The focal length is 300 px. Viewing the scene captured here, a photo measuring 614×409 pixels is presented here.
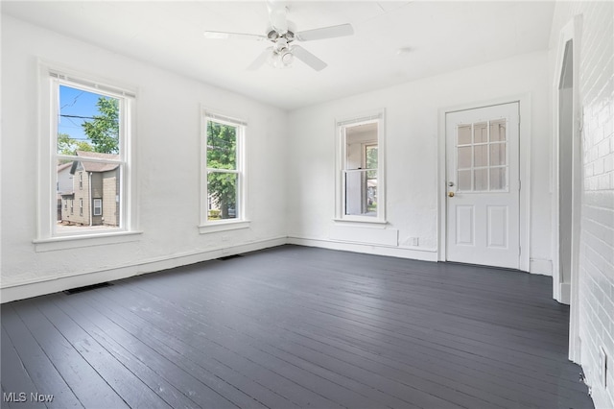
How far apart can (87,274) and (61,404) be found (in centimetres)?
226

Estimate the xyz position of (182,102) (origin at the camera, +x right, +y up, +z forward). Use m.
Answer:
(-1.78, 1.46, 4.23)

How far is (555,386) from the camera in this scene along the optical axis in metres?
1.55

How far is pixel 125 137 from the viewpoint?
12.1 feet

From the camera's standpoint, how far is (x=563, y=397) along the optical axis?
57.5 inches

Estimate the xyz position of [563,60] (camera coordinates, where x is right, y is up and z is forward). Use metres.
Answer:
(1.90, 1.06, 2.20)

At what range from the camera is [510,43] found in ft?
11.3

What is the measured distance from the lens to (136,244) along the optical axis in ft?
12.3

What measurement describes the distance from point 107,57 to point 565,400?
4.93 metres

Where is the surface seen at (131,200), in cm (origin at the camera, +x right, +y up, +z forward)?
(-219, 5, 371)

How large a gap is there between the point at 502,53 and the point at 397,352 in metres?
3.82

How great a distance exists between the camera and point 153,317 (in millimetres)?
2480

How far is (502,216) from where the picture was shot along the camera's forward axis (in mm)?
3936

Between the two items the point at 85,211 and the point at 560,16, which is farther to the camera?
the point at 85,211

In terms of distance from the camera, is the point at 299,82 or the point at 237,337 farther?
the point at 299,82

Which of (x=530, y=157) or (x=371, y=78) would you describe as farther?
(x=371, y=78)

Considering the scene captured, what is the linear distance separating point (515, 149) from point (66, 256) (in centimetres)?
547

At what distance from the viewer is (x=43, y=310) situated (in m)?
2.60

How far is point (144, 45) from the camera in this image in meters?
3.39

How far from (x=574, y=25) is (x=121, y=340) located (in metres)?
3.41

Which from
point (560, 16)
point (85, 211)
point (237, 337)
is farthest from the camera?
point (85, 211)

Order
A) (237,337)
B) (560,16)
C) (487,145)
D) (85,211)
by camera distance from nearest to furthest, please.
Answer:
(237,337), (560,16), (85,211), (487,145)

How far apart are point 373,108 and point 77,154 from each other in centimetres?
417
